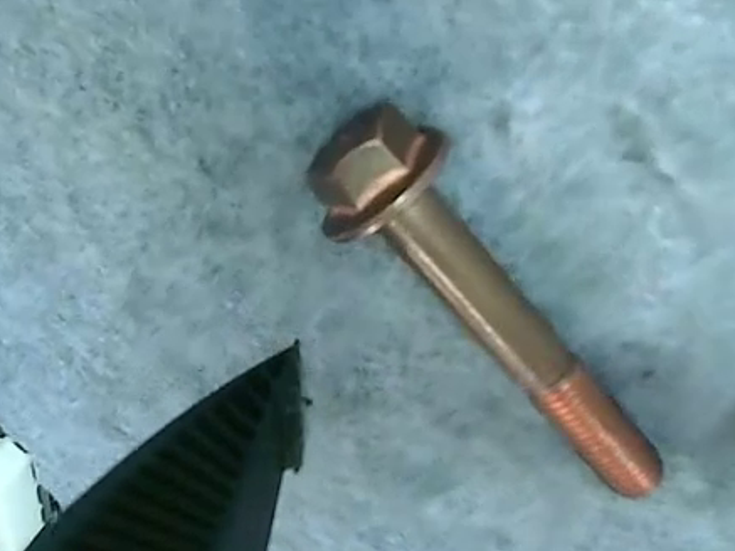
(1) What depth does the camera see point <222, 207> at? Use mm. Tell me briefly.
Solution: Looking through the camera, point <222, 207> is about 125 mm away.
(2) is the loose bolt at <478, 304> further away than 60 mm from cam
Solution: yes
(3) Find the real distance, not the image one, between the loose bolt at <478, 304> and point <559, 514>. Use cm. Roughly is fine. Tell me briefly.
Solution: The direct distance between the loose bolt at <478, 304> and point <559, 514> works out to 5 cm.
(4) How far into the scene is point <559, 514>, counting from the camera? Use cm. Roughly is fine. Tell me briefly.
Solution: Along the camera's viewing axis, point <559, 514> is 14 cm out.
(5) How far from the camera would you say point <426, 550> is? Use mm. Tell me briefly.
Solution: The camera sees point <426, 550> at a depth of 158 mm.
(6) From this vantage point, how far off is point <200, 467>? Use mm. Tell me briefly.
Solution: Along the camera's viewing axis, point <200, 467> is 103 mm out.
